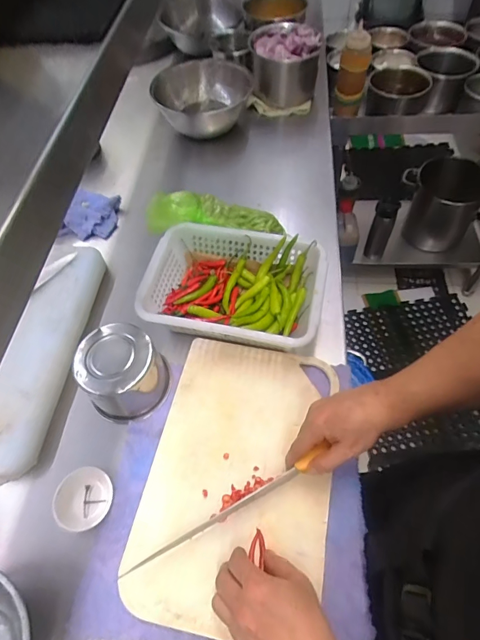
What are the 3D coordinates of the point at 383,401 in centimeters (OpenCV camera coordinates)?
(15.8, 9.0, 43.4)

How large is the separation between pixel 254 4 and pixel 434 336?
1.266 m

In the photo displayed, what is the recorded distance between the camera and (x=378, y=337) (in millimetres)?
1542

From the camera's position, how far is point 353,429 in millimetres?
433

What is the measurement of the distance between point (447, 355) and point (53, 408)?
51.5 cm

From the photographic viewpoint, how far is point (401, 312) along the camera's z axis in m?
1.602

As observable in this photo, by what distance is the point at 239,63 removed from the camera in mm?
878

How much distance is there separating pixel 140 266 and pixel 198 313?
0.191 metres

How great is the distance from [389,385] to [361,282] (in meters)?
1.294

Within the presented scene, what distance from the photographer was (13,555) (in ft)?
1.580

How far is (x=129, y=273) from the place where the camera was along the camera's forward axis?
710mm

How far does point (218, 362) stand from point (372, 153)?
6.235 feet

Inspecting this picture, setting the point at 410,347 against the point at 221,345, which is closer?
the point at 221,345

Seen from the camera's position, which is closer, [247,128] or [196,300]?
[196,300]

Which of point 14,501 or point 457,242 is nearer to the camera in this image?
point 14,501

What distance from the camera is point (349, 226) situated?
136.3cm

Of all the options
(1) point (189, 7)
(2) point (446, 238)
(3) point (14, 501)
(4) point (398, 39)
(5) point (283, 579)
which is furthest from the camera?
(2) point (446, 238)

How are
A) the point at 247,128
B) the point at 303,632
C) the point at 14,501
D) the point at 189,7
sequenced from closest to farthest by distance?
the point at 303,632 → the point at 14,501 → the point at 247,128 → the point at 189,7

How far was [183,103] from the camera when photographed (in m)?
0.893

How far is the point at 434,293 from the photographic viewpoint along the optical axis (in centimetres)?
164.2

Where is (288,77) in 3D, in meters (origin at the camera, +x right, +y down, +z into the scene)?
(0.107, -0.533, 0.863)

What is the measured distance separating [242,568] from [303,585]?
0.211 ft

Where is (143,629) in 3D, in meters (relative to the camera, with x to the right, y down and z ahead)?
(-0.108, 0.345, 0.438)
